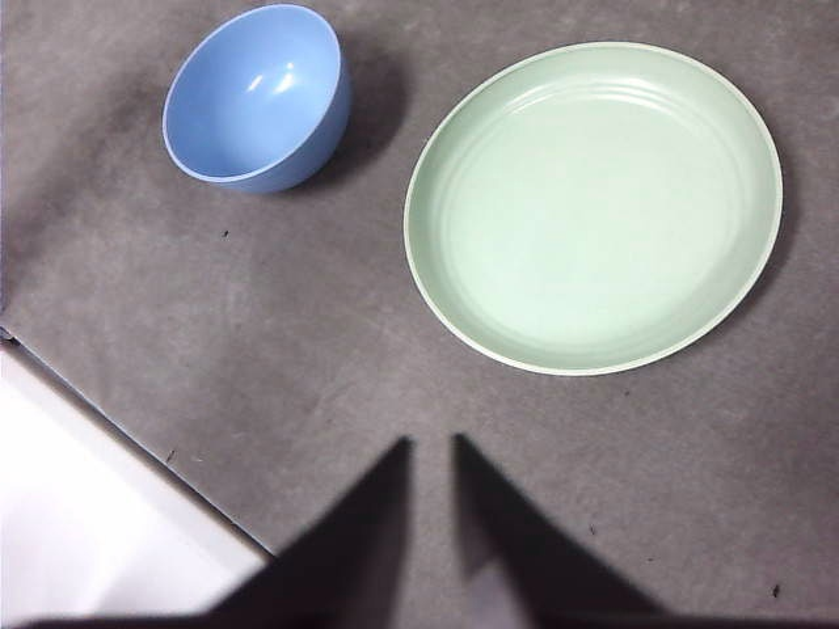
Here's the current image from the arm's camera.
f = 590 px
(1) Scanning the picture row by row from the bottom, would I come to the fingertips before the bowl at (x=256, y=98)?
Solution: Yes.
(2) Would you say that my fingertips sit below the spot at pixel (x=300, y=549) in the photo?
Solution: No.
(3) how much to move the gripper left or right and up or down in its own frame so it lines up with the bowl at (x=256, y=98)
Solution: Left 13 cm; up 6 cm.
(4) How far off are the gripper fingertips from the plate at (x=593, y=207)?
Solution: Approximately 26 cm.
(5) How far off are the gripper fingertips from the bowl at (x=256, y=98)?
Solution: Approximately 40 cm.
